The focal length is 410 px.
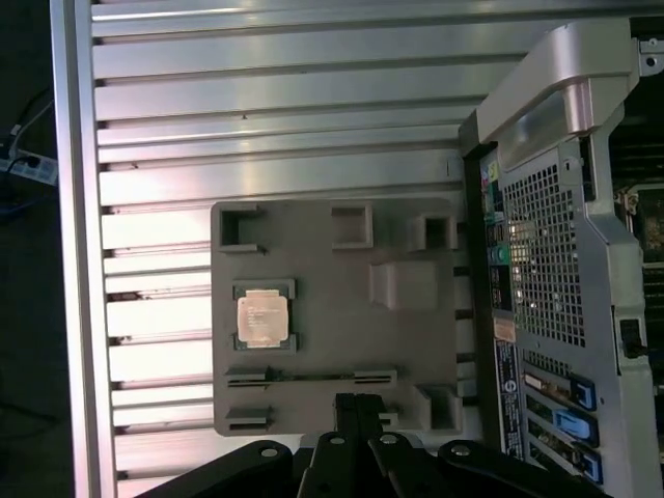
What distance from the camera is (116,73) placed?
1.243 feet

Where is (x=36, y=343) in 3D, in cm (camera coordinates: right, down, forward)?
(-83.8, 25.4, 116.1)

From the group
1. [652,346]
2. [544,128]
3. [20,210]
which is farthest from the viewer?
[20,210]

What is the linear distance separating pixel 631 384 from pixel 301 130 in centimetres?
30.9

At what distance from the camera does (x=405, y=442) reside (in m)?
0.11

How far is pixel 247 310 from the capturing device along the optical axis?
350 millimetres

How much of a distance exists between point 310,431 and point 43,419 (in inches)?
46.15

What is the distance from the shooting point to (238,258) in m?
0.37

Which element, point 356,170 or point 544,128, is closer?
point 544,128

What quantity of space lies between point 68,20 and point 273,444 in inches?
17.68

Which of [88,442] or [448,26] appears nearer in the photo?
[88,442]

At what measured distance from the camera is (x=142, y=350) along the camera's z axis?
0.37m

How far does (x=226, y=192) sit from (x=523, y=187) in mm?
247

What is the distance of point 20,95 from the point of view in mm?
1193

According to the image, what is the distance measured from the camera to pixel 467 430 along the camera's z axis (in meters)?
0.37

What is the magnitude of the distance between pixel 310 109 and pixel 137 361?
0.915ft

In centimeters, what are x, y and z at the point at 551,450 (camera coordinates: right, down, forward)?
(17.0, 15.1, 31.3)

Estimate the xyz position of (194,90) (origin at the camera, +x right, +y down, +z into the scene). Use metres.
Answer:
(-0.126, -0.153, 0.380)

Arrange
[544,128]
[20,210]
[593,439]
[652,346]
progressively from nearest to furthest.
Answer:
[593,439] → [544,128] → [652,346] → [20,210]

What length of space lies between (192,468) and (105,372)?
117mm

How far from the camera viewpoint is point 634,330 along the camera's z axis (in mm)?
208

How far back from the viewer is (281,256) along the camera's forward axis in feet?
1.21

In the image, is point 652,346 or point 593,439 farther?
point 652,346
